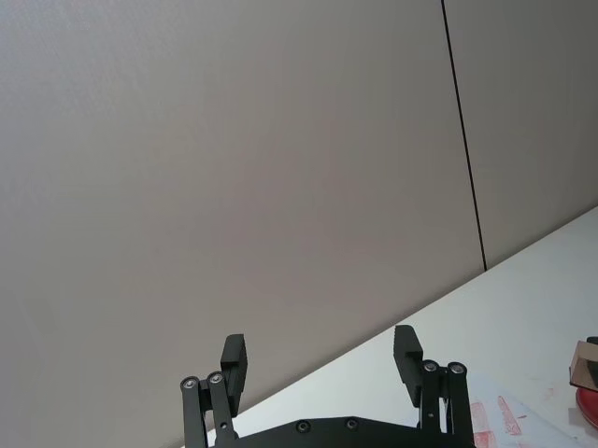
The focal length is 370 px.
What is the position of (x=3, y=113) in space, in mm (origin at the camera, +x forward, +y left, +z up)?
(286, 233, 83)

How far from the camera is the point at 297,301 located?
419 mm

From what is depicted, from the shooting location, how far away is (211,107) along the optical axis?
34.9 centimetres

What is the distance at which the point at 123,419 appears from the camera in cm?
35.9

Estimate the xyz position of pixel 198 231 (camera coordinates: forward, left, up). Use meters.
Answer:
(0.362, 0.100, -0.012)

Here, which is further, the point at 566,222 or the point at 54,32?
the point at 566,222

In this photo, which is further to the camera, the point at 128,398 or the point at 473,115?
the point at 473,115

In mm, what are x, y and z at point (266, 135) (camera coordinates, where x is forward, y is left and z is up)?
(374, 34, 84)

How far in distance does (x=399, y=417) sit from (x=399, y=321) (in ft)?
0.52

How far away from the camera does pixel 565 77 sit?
0.54m

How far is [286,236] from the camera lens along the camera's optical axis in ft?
1.31

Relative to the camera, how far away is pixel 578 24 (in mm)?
526

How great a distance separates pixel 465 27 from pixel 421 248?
282mm

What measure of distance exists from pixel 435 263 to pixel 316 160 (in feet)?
0.75

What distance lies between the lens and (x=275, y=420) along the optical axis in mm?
376

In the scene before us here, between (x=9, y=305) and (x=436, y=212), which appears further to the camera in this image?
(x=436, y=212)

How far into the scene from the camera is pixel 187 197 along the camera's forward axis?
13.88 inches

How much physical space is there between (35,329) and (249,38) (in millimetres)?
329

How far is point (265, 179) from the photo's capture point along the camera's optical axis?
381 millimetres

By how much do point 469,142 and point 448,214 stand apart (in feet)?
0.33

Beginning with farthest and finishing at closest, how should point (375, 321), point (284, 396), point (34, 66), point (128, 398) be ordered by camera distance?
point (375, 321), point (284, 396), point (128, 398), point (34, 66)

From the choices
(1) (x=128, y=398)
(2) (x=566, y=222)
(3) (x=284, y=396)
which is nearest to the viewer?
(1) (x=128, y=398)

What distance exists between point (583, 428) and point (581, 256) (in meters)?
0.29
